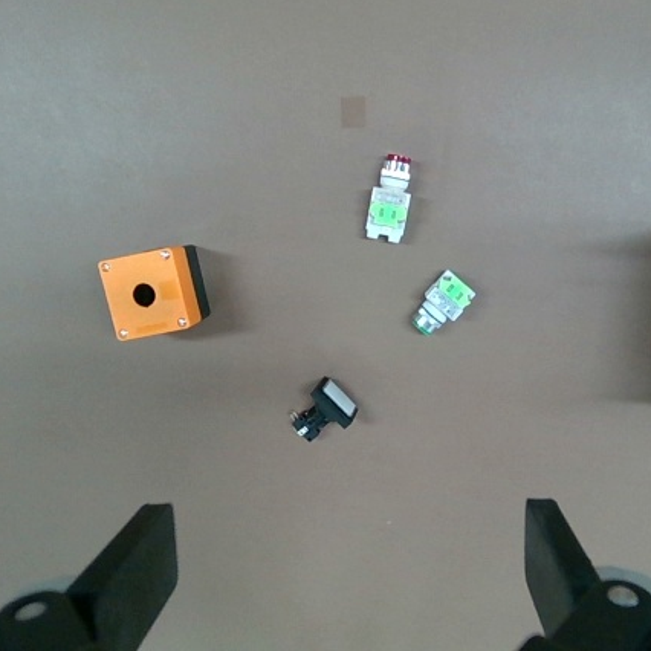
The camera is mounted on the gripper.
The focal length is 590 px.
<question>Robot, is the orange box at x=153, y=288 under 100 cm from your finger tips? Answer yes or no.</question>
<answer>Yes</answer>
